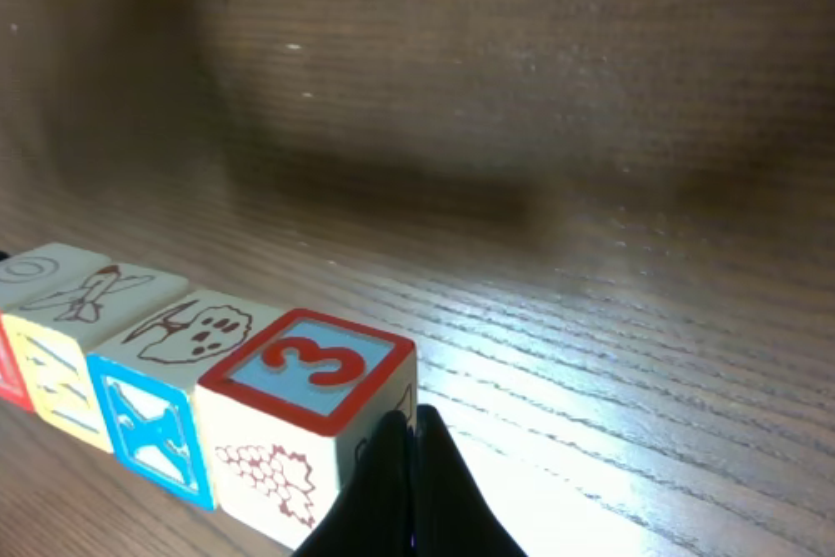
On the wrist cam picture, the whitish block at pixel x=304, y=394 is away from where the fingers aim, vertically, by 0.01 m up.
